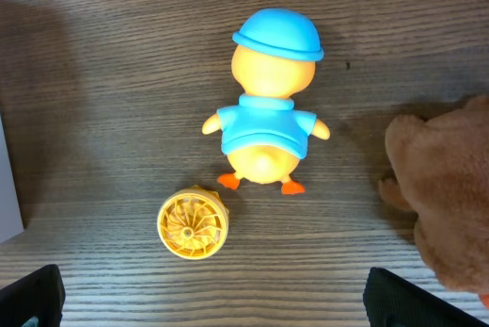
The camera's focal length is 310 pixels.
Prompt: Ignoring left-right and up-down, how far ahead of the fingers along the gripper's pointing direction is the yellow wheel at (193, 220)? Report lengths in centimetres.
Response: 11.0 centimetres

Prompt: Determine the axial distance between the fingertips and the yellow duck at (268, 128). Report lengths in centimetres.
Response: 9.9 centimetres

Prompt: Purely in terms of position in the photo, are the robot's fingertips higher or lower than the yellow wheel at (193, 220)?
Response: Lower

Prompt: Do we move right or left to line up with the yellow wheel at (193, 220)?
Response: Left

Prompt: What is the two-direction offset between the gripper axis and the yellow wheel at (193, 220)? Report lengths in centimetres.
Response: Left 1.7 centimetres, down 5.2 centimetres

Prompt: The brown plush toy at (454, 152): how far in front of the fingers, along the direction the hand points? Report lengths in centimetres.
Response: 6.9 centimetres

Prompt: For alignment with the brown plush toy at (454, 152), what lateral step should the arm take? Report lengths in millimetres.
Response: Right 118 millimetres

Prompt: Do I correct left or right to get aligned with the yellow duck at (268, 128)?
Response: Right

